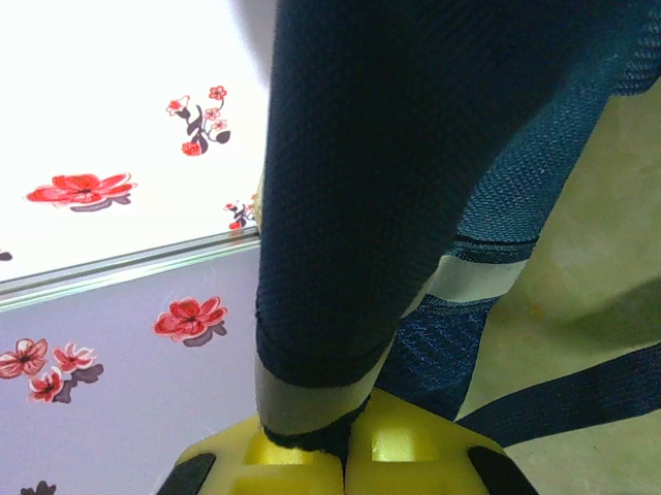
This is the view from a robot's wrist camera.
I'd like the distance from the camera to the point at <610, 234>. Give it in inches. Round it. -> approximately 7 in
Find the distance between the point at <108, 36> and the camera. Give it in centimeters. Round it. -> approximately 34 cm
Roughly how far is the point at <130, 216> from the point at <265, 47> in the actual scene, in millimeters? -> approximately 325 mm
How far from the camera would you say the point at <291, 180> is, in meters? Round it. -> approximately 0.05 m
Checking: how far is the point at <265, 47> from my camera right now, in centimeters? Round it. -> approximately 41 cm
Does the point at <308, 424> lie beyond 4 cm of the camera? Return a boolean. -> true
